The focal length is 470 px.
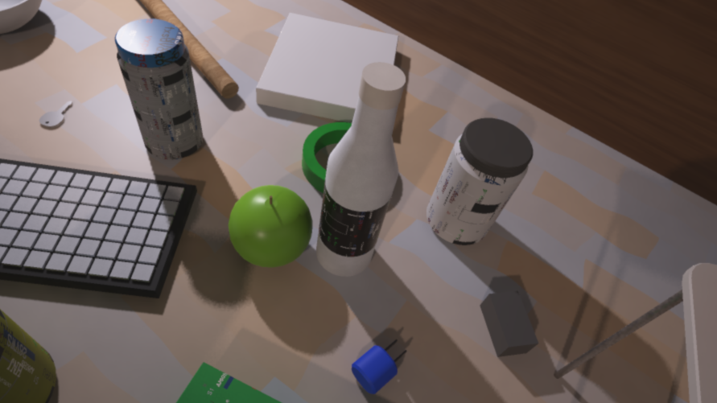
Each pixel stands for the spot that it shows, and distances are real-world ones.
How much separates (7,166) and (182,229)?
0.194 m

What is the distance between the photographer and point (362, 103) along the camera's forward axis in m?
0.325

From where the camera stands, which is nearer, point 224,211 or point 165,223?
point 165,223

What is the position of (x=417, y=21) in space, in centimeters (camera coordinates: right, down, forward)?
(9.3, -28.3, 73.2)

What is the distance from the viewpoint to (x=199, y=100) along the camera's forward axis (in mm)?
603

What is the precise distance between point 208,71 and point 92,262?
0.291 metres

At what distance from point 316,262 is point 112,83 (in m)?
0.367

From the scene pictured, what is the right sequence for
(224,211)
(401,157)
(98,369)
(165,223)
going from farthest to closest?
(401,157) → (224,211) → (165,223) → (98,369)

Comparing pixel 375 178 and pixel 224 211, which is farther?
pixel 224 211

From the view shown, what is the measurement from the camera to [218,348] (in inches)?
16.45

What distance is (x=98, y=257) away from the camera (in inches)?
17.27

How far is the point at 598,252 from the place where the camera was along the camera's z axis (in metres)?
0.546

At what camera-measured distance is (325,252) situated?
1.506ft

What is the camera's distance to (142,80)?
1.454 ft

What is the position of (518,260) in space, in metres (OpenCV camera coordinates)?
(0.180, 0.066, 0.523)

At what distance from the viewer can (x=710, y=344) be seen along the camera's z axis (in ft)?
0.857

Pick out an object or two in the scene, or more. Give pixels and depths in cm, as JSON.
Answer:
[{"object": "block", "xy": [508, 323], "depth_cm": 44.3}, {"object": "key", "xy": [54, 117], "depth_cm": 54.8}, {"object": "bottle", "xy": [361, 175], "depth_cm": 36.2}, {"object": "box", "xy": [321, 66], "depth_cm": 63.9}]

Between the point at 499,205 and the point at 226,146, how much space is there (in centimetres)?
32.3
